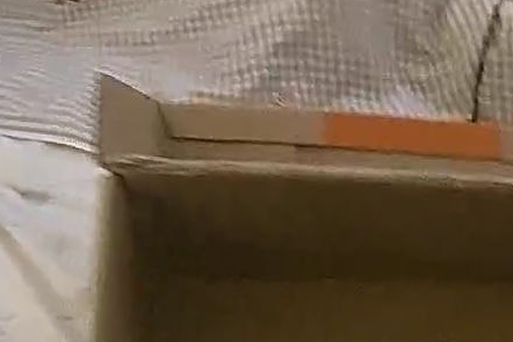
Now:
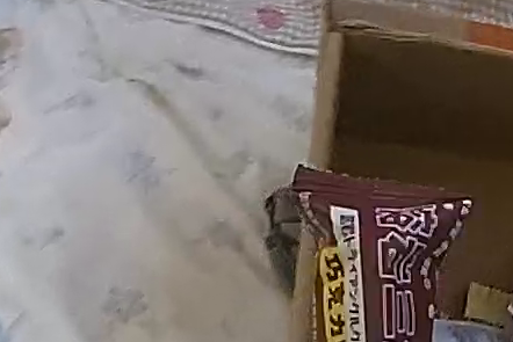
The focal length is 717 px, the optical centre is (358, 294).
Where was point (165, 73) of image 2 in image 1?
[8, 200]
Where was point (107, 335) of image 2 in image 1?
out of view
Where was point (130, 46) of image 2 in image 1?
out of view
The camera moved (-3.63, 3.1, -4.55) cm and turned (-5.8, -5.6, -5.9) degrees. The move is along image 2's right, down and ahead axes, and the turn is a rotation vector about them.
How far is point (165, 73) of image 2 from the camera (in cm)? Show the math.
Match in image 1: (8, 200)
Lens distortion: too large to triangulate
Depth by eye ≈ 45.4 cm
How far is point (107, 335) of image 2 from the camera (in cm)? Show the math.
Match in image 1: out of view, so can't triangulate
Depth by eye ≈ 33.1 cm
